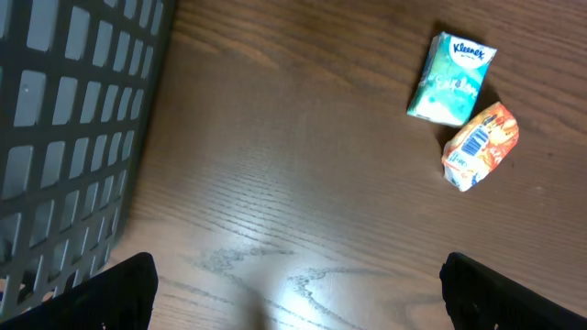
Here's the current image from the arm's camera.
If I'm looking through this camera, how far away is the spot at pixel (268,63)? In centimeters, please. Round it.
29 centimeters.
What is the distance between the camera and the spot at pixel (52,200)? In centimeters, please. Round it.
17 centimeters.
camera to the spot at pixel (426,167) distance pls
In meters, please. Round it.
0.30 meters.
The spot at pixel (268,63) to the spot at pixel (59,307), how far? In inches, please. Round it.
10 inches.
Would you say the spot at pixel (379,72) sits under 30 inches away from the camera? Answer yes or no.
Yes.
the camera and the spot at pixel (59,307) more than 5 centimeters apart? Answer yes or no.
Yes.
